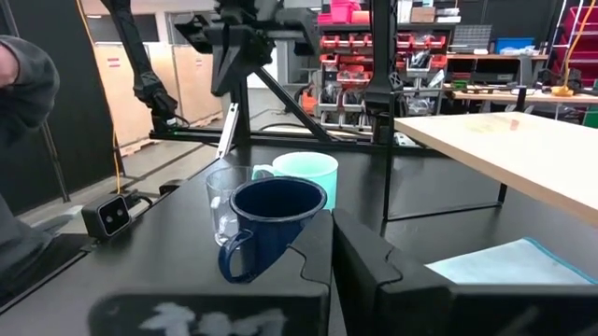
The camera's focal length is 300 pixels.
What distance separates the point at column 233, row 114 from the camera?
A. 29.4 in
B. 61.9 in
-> A
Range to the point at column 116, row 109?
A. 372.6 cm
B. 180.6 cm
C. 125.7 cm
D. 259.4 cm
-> D
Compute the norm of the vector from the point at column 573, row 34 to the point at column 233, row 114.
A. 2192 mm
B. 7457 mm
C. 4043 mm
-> C
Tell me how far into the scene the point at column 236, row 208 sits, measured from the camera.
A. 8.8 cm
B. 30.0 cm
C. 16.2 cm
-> B
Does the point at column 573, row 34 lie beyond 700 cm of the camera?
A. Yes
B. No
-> B
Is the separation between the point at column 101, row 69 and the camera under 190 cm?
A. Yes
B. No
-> B
